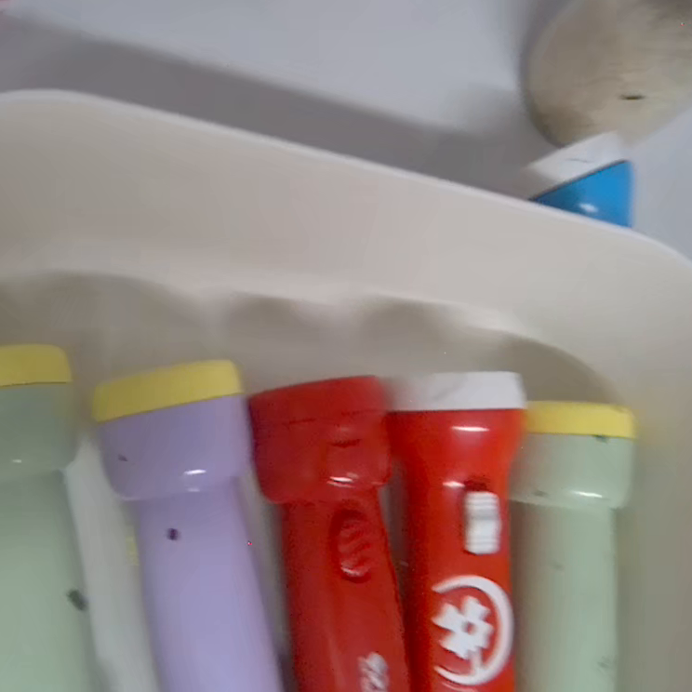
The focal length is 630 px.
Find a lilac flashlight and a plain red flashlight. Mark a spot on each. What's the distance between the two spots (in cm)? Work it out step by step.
Lilac flashlight: at (206, 605), depth ~ 17.6 cm
Plain red flashlight: at (332, 596), depth ~ 18.3 cm
Offset across the image ~ 3.6 cm
Depth offset = 18.3 - 17.6 = 0.7 cm
Total distance = sqrt(offset across the image**2 + depth offset**2) = sqrt(3.6**2 + 0.7**2) = 3.7 cm
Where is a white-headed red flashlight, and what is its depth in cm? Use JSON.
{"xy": [458, 587], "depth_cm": 19.7}
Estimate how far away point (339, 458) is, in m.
0.18
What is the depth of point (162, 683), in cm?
17.8
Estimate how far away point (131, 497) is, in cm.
17.6
